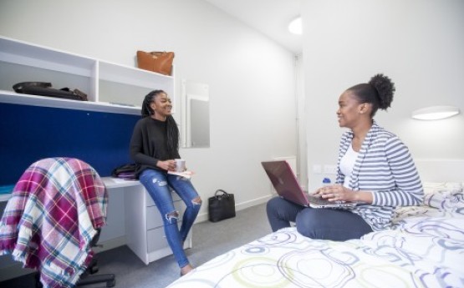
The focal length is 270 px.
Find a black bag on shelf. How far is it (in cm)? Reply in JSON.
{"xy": [48, 90], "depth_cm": 163.2}
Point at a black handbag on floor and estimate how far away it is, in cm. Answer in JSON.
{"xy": [221, 206], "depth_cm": 269.1}
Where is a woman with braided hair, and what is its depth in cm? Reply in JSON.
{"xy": [157, 167], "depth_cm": 186.7}
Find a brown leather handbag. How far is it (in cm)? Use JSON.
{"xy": [155, 61], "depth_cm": 218.4}
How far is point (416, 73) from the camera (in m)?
1.799
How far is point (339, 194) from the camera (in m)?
1.140
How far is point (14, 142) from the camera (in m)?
1.727
